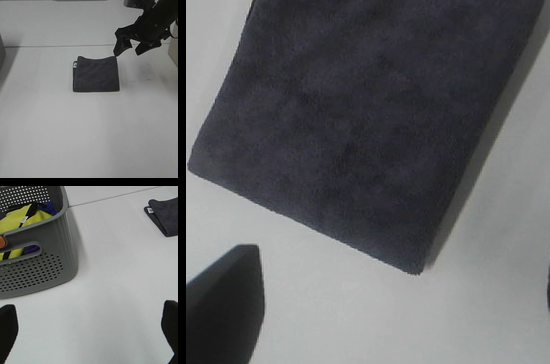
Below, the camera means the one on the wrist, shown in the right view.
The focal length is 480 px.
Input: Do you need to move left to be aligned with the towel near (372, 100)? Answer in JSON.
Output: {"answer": true}
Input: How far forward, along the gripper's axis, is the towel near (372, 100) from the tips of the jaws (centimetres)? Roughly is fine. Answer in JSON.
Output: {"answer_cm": 13}
